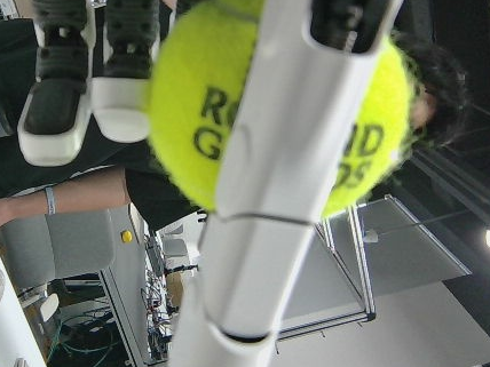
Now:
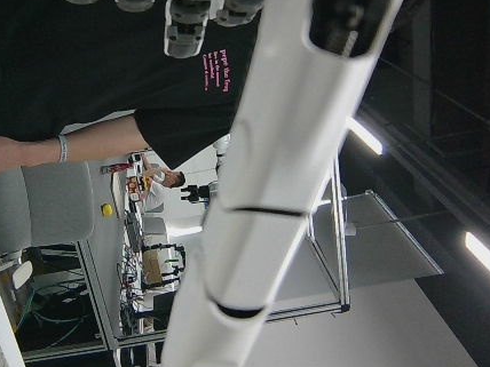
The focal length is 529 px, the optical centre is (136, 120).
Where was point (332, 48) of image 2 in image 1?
on the gripper
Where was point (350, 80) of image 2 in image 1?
on the gripper
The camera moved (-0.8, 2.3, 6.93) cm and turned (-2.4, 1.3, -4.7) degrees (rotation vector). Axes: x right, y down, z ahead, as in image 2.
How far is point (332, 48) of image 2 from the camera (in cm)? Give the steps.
Same point in image 1: it moves with the camera, so can't triangulate
Depth by eye: about 10.1 cm
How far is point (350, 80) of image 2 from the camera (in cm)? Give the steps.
Same point in image 1: it moves with the camera, so can't triangulate
Depth by eye: about 10.5 cm
